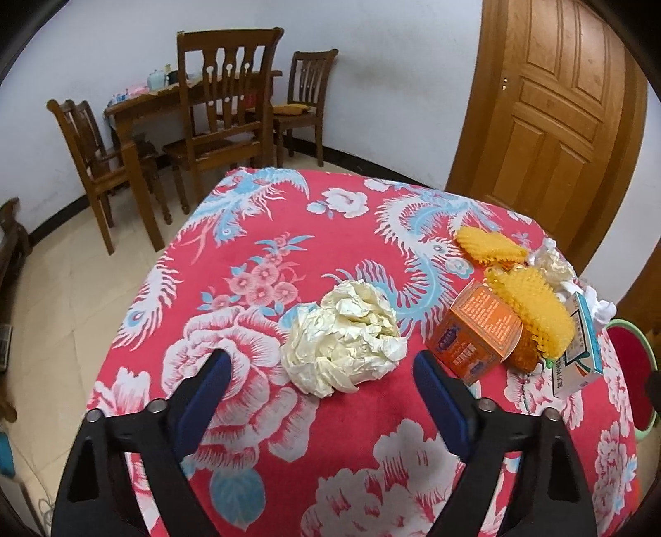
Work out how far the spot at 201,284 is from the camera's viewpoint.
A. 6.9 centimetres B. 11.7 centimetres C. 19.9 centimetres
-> C
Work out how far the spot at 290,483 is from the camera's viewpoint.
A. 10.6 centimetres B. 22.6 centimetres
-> A
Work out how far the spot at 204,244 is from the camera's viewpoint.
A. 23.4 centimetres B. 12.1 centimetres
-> A
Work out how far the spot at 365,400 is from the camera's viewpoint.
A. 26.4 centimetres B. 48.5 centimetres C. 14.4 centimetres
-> C
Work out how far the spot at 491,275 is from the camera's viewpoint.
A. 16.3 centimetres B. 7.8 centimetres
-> A
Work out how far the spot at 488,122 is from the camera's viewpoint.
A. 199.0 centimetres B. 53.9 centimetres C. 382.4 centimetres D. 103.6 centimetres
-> D
